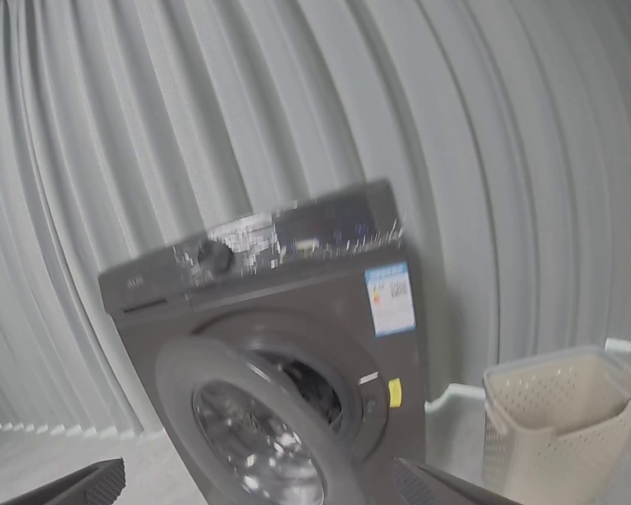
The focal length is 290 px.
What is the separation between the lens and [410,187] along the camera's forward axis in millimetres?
958

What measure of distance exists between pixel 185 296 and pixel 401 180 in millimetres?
769

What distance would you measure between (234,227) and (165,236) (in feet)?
2.31

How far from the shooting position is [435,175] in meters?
0.99

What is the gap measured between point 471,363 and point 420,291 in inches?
15.52

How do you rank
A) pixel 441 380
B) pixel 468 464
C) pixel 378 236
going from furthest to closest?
pixel 441 380 > pixel 468 464 > pixel 378 236

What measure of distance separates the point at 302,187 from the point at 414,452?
82.7 cm

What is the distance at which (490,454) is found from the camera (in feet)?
1.96

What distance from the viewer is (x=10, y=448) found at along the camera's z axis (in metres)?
1.00

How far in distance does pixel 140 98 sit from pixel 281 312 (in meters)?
1.01

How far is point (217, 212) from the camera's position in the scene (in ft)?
3.22

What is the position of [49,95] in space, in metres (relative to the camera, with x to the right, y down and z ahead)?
(-1.106, -0.785, 0.912)

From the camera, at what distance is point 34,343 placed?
1121mm

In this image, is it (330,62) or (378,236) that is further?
(330,62)

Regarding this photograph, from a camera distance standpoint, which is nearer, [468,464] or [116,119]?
[468,464]

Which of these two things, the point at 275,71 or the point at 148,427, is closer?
the point at 275,71

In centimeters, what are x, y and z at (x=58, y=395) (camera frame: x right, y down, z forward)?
(-155.7, 81.7, 117.9)

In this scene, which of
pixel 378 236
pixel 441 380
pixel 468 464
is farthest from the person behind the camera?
pixel 441 380

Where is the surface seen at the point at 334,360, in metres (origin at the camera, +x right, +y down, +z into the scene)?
(0.037, 0.187, 0.492)

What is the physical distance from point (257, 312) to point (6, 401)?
2554 millimetres

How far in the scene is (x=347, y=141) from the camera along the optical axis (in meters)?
0.96

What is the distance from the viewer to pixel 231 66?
0.91m

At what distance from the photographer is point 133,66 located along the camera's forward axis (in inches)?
36.40
